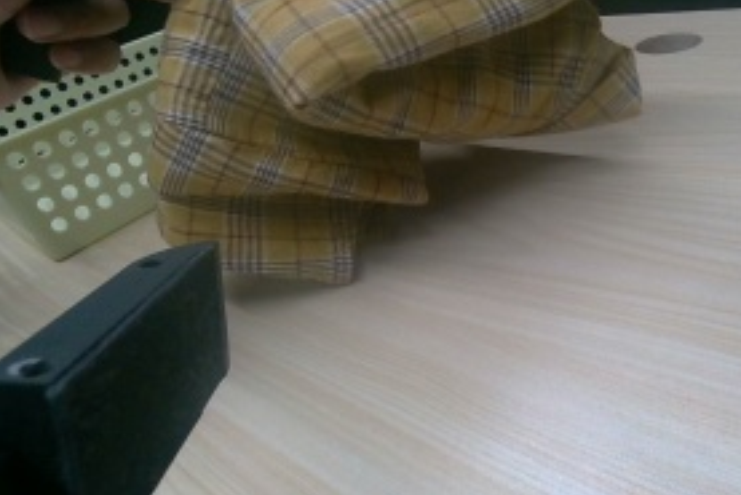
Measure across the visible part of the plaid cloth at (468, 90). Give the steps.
Real size ~ 22.5 cm
Endpoints: (159, 90), (638, 90)
Apparent size = 638 - 159 = 479 px
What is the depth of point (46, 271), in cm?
37.0
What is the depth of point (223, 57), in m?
0.234
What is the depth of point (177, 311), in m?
0.079
